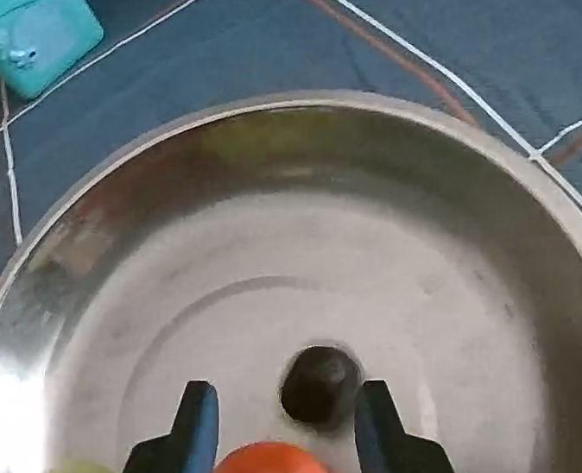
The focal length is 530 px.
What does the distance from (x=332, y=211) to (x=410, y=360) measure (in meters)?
0.063

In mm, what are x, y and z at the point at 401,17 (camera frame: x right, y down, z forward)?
(55, -109, 244)

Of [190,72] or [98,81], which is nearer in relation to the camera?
[190,72]

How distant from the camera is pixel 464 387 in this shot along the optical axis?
6.11 inches

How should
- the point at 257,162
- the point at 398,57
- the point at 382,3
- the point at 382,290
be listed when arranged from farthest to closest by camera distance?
the point at 382,3 > the point at 398,57 > the point at 257,162 > the point at 382,290

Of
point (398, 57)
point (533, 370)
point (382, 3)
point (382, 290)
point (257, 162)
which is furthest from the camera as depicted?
point (382, 3)

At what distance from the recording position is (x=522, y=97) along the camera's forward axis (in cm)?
20.2

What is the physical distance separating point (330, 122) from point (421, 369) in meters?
0.091

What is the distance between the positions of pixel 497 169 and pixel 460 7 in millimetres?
128

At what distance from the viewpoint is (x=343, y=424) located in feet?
0.533

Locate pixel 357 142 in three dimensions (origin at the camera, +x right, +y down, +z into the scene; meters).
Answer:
(0.023, -0.033, 0.186)

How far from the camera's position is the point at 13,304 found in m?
0.191

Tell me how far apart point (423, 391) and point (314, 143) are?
9.6 cm

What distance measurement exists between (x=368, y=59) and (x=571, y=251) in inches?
5.45

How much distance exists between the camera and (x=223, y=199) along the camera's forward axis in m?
0.209

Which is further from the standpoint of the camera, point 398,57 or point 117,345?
point 398,57

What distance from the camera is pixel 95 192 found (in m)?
0.201

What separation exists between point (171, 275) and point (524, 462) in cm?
14.6

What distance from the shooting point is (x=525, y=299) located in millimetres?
154

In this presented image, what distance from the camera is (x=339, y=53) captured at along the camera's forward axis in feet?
0.793

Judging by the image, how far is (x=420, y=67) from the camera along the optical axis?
0.734 ft

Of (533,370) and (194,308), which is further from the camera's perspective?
(194,308)

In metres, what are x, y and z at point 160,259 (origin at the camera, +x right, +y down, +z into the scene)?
(-0.053, 0.009, 0.211)
